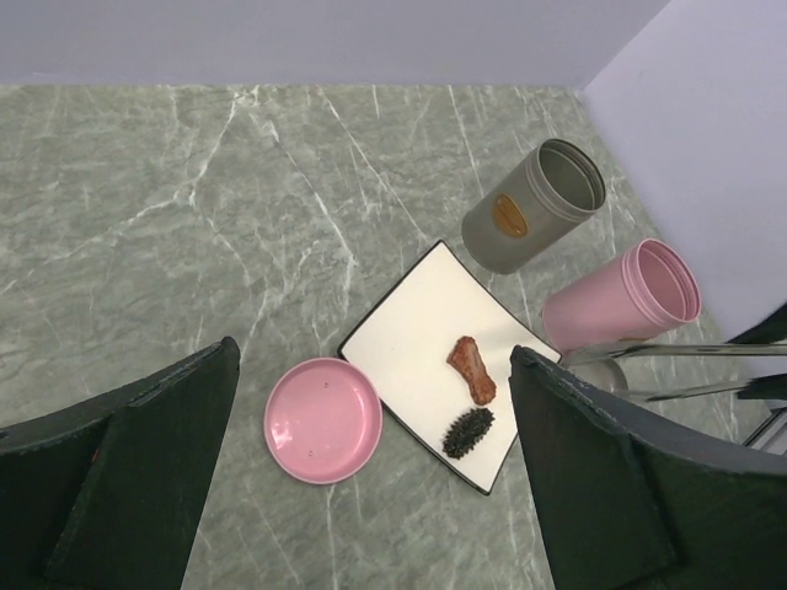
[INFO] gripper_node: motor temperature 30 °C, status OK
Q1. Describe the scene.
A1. A grey-green marble-patterned surface holds a grey canister, a pink canister, a round pink dish or lid, and a white board with a brown item and a dark bumpy item on it. Dark gripper fingers reach in from the bottom, and blurry metal prongs show at the right. Pale walls stand behind the surface.

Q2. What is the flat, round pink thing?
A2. A pink lid or small plate

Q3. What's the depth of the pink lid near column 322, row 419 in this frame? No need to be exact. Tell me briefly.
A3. About 46 cm.

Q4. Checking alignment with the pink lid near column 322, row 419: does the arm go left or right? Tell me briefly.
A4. Left, I think.

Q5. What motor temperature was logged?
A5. 30 °C

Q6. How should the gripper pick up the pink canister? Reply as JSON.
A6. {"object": "pink canister", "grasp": "close the fingers around its sides", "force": "gentle", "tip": "keep it upright while lifting"}

